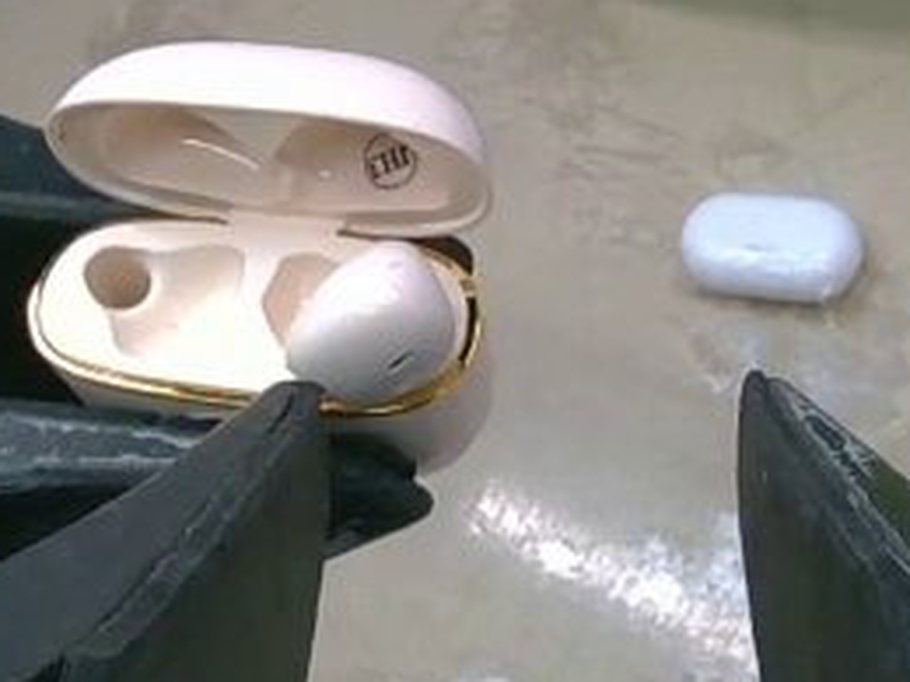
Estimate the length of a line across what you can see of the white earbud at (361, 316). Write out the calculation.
Actual size ≈ 1.5 cm
Opposite edges: (335, 274), (409, 392)
Apparent size = sqrt((409 - 335)^2 + (392 - 274)^2) = 139 px
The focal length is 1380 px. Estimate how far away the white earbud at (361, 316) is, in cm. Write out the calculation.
Distance = focal length * actual size / apparent size = 1380 * 1.5 / 139 = 14.9 cm
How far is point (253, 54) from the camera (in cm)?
15.4
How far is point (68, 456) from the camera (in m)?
0.153
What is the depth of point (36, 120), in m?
0.696
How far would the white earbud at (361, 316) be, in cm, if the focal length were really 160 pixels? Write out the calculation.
Distance = focal length * actual size / apparent size = 160 * 1.5 / 139 = 1.7 cm
